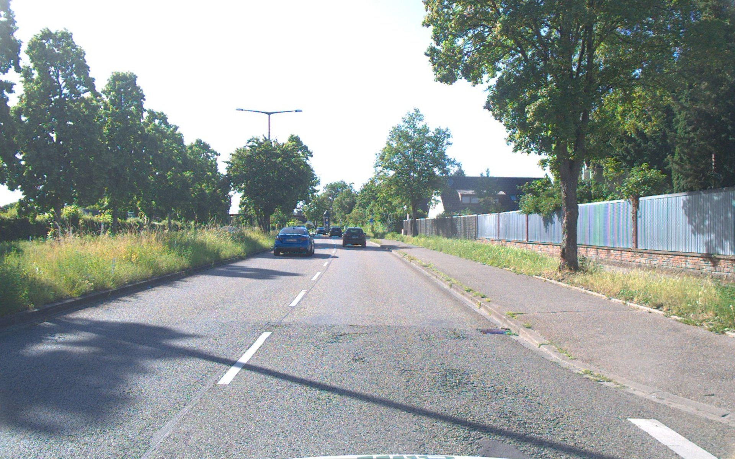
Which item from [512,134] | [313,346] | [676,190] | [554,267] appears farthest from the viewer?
[676,190]

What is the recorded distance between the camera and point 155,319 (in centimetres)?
1001

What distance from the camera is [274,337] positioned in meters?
8.52

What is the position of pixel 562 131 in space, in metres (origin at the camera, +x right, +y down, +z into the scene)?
(4.20, -2.01, 13.74)

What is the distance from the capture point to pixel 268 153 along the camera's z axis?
163 ft

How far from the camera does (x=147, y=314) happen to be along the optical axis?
35.4ft

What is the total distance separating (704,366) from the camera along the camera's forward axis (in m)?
6.80

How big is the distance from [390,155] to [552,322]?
4720cm

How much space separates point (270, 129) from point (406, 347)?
53.5m

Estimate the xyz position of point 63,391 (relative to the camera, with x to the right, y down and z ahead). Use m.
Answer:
(-2.91, 1.48, 5.79)

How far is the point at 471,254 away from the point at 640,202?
8.94 m

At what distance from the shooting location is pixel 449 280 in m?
17.3

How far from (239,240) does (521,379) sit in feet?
92.3

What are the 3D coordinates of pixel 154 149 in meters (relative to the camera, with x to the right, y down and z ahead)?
(-20.55, -6.85, 58.04)

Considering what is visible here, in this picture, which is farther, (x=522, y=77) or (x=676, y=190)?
(x=676, y=190)

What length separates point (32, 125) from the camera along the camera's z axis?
43.3 meters

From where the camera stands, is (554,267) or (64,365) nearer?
(64,365)

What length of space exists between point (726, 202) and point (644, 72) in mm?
4270

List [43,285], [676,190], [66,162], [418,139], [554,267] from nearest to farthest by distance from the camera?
[43,285], [554,267], [676,190], [66,162], [418,139]

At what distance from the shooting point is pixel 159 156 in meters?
68.4

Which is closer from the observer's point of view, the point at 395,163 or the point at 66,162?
the point at 66,162

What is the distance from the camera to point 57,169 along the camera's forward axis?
1733 inches

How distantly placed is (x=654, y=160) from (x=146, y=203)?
167 ft
